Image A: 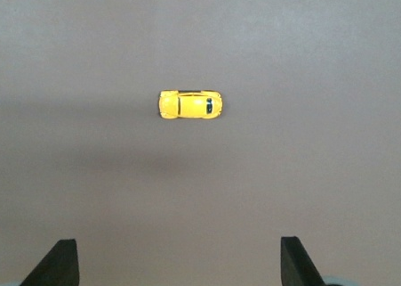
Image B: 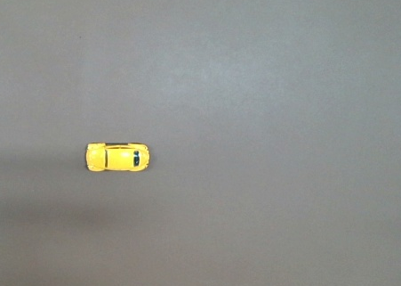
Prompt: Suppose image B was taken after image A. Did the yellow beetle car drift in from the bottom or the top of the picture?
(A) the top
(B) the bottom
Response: A

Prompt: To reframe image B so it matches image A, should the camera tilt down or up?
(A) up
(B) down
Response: B

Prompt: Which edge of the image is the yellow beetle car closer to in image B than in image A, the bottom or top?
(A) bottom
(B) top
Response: A

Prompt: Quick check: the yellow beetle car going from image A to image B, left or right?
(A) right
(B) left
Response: B

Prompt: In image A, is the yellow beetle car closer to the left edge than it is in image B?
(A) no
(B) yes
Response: A

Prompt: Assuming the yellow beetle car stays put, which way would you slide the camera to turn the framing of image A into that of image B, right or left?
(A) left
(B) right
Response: B

